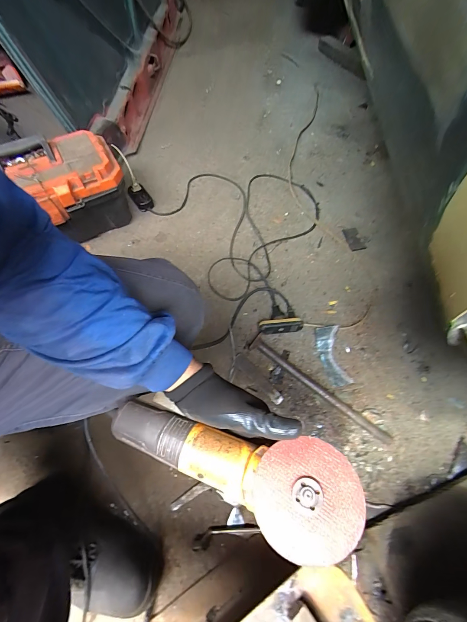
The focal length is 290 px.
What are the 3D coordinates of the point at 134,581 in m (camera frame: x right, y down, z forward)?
(-0.162, 0.445, 0.479)

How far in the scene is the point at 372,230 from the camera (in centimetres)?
92.7

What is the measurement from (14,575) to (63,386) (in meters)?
0.181

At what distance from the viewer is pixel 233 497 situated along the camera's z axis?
1.039ft

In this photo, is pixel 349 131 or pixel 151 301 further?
pixel 349 131

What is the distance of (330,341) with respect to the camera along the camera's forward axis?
72.8cm

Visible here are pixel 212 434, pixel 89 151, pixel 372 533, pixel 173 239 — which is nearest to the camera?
pixel 212 434

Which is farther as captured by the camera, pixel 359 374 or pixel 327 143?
pixel 327 143

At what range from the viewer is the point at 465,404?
693 mm

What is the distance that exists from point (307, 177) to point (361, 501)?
1.009 metres

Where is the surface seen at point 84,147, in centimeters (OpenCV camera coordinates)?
(-36.9, -40.4, 72.1)

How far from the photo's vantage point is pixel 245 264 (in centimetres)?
82.6

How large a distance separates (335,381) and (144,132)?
108.4 centimetres

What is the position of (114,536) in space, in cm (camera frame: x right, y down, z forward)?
(-20.8, 39.5, 51.1)

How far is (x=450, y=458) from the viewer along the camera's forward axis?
2.094 ft

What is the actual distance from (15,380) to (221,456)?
24.4cm

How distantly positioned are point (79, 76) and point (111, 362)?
3.071 feet

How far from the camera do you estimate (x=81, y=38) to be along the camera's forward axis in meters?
0.814

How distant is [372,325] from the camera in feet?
2.551

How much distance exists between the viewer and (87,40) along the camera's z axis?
83.8 centimetres

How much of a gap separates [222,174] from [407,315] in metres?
0.728

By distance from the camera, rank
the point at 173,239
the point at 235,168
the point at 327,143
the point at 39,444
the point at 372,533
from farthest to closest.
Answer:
1. the point at 327,143
2. the point at 235,168
3. the point at 173,239
4. the point at 39,444
5. the point at 372,533

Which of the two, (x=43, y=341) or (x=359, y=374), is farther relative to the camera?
(x=359, y=374)
